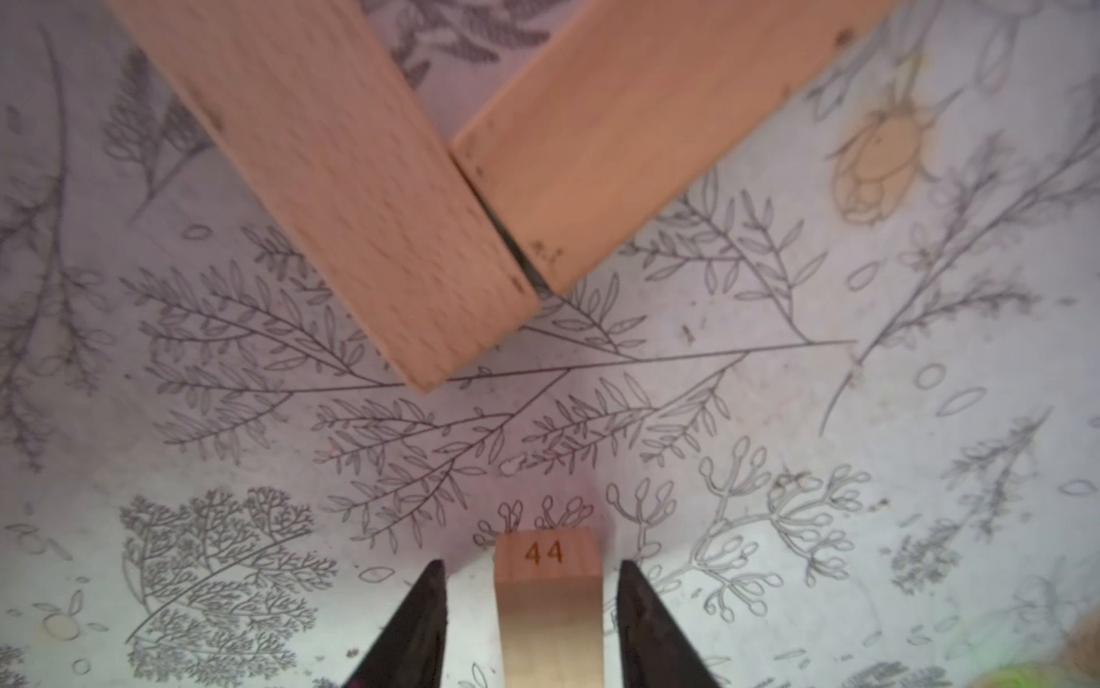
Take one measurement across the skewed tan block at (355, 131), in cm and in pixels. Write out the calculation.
Real span ~ 2.9 cm
Edges: (263, 203), (409, 90)
Span in pixels = sqrt((409 - 263)**2 + (203 - 90)**2) = 185 px
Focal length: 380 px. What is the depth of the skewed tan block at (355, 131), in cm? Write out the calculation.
Depth = focal length * real span / span in pixels = 380 * 2.9 / 185 = 6.0 cm
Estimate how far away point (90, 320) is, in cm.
7.7
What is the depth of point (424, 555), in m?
0.096
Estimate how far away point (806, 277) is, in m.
0.078
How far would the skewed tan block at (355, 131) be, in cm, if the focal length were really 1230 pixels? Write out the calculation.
Depth = focal length * real span / span in pixels = 1230 * 2.9 / 185 = 19.3 cm
